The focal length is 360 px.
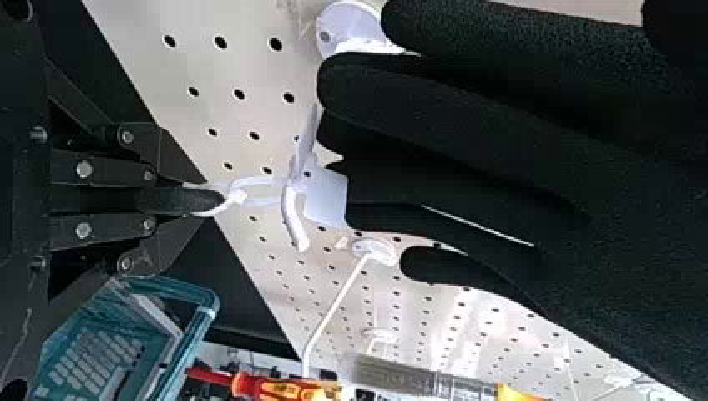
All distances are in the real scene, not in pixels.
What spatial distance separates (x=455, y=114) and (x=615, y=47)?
0.104ft

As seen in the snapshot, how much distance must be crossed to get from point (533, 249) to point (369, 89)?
0.221ft

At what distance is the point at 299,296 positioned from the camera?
1.274 feet

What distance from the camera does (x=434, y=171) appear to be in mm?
103

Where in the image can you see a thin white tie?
[249, 189]

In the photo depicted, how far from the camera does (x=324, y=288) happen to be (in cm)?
35.8

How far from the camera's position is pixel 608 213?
76 mm

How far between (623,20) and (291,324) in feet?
1.458

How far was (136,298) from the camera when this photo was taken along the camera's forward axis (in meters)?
0.385

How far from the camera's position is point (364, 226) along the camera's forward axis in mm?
127

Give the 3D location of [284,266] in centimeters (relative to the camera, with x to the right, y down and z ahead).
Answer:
(-6.6, 6.4, 34.1)

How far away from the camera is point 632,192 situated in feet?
0.237

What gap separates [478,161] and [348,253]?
21.9 centimetres

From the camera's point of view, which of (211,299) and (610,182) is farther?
(211,299)

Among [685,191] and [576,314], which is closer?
[685,191]

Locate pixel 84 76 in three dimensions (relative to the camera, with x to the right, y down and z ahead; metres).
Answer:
(-0.216, -0.099, 0.287)

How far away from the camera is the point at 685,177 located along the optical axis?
0.219ft
